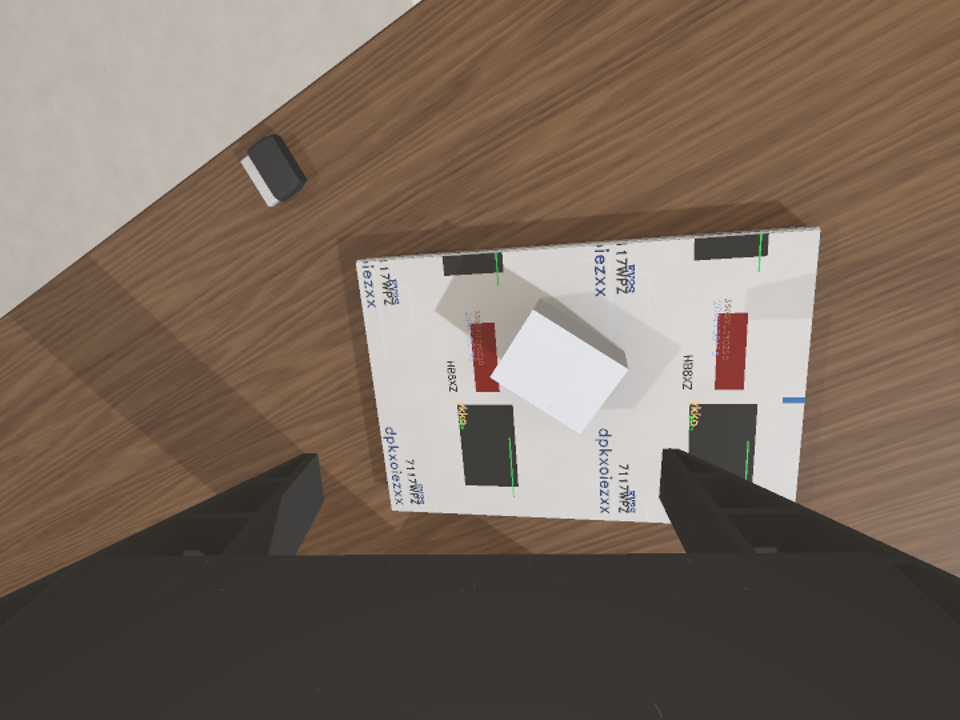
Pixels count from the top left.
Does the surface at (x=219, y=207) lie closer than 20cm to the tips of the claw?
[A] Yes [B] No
[B] No
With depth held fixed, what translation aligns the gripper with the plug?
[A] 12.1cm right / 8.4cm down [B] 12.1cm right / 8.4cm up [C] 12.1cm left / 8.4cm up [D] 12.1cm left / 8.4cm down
[C] 12.1cm left / 8.4cm up
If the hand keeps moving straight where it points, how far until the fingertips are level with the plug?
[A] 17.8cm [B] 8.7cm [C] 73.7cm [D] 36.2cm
[A] 17.8cm
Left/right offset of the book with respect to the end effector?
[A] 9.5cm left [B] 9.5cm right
[B] 9.5cm right
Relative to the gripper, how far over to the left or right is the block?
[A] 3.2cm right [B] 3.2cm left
[A] 3.2cm right
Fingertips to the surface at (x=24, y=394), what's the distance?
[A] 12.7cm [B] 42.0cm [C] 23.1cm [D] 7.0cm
[B] 42.0cm
